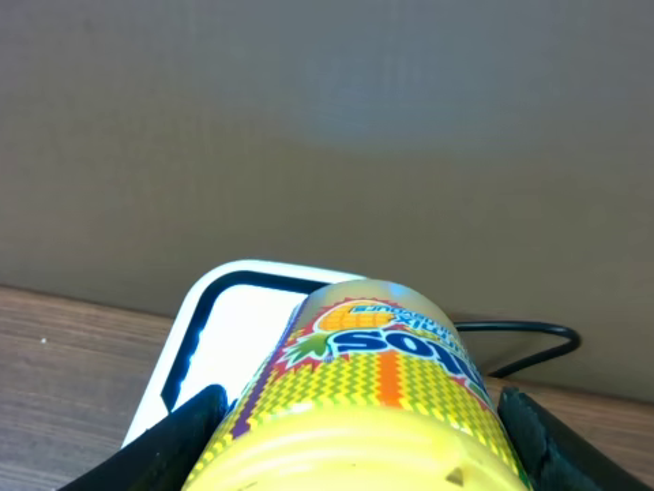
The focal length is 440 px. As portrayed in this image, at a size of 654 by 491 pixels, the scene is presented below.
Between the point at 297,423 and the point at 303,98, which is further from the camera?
the point at 303,98

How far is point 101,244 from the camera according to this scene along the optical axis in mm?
286

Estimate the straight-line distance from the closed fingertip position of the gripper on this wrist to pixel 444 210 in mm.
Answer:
139

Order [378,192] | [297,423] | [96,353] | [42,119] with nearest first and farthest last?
[297,423] → [378,192] → [42,119] → [96,353]

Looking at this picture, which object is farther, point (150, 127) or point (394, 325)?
point (150, 127)

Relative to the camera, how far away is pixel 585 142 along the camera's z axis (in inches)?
6.95

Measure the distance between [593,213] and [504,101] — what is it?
2.70 inches

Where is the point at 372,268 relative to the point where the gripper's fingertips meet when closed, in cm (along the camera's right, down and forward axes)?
(1.8, -2.2, 15.2)

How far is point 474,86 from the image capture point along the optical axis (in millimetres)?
176

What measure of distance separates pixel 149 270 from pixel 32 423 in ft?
0.33

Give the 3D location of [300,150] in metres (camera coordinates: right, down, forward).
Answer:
(-0.012, -0.046, 0.215)

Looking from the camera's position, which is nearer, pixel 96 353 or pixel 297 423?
pixel 297 423

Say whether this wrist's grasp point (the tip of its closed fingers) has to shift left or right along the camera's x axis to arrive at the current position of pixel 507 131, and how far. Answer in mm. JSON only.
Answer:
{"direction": "right", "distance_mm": 70}

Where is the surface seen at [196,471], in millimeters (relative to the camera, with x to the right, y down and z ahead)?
(-19, 33, 66)

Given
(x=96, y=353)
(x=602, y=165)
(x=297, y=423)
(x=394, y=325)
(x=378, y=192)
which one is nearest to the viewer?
(x=297, y=423)

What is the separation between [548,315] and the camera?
9.26 inches

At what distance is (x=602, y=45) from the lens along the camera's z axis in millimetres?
155

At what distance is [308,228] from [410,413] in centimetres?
18.4

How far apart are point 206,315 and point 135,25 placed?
0.13 metres

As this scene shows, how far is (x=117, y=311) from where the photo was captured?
0.29 metres

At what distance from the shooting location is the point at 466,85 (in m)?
0.18

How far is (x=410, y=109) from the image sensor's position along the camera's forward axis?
0.19 m

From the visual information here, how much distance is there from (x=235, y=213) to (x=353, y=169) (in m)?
0.07

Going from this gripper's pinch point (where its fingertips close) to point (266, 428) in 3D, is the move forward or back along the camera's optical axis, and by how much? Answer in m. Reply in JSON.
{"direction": "back", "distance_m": 0.031}

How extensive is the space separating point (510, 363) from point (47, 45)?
293mm

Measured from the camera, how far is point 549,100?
171mm

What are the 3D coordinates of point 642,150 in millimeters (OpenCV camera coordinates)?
(131, -39, 172)
